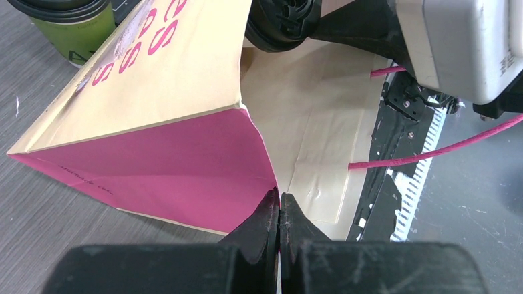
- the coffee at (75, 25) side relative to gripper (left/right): left
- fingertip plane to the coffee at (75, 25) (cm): 20
